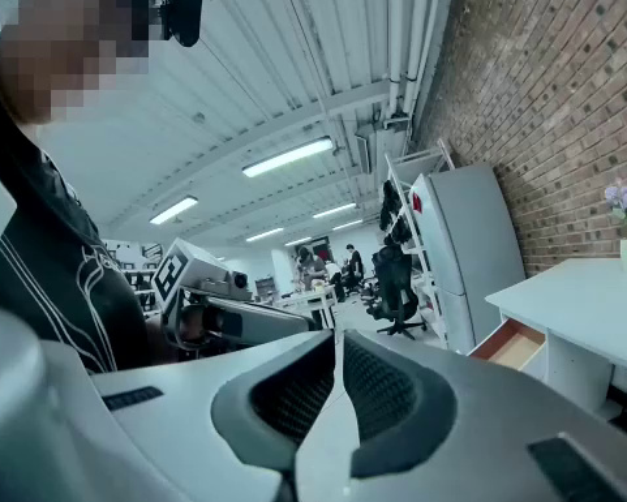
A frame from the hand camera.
In this image, which is closer: point (373, 222) or point (391, 116)?
Options: point (373, 222) | point (391, 116)
=> point (391, 116)
8ft: is point (497, 218) farther than that from the camera?
Options: No | Yes
=> No
So how far away from us is point (394, 191) in this picture?
Options: 6.7ft | 3.9ft
=> 6.7ft
From where the camera stands, is point (271, 99) or point (334, 137) closer?
Options: point (271, 99) | point (334, 137)
=> point (271, 99)
